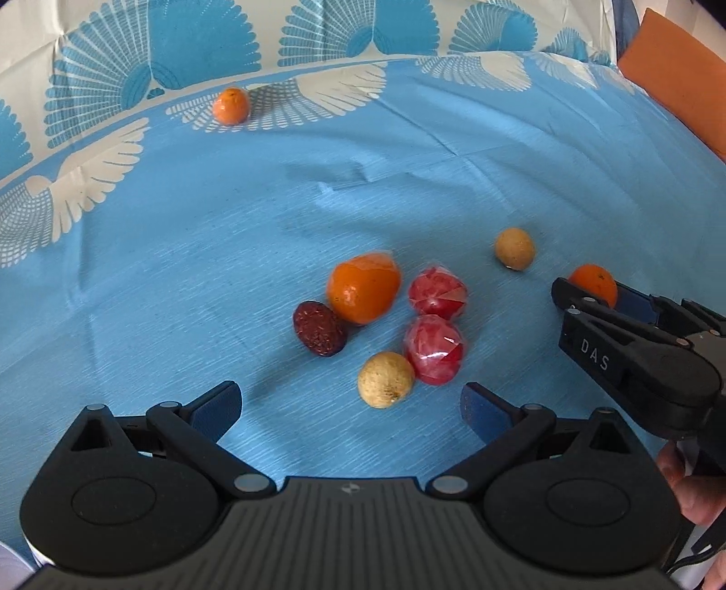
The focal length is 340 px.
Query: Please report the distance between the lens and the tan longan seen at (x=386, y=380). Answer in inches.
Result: The distance from the camera to the tan longan seen at (x=386, y=380) is 5.7 inches.
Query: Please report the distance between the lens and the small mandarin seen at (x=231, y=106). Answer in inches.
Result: The distance from the camera to the small mandarin seen at (x=231, y=106) is 10.7 inches.
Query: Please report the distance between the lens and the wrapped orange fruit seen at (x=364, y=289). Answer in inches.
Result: The distance from the camera to the wrapped orange fruit seen at (x=364, y=289) is 6.5 inches.
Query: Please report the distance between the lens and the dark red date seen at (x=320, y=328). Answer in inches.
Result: The distance from the camera to the dark red date seen at (x=320, y=328) is 6.5 inches.
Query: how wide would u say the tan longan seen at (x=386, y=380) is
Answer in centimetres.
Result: The span of the tan longan seen at (x=386, y=380) from edge to edge is 2.7 centimetres.
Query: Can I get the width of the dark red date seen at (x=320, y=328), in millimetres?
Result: The true width of the dark red date seen at (x=320, y=328) is 22 millimetres.
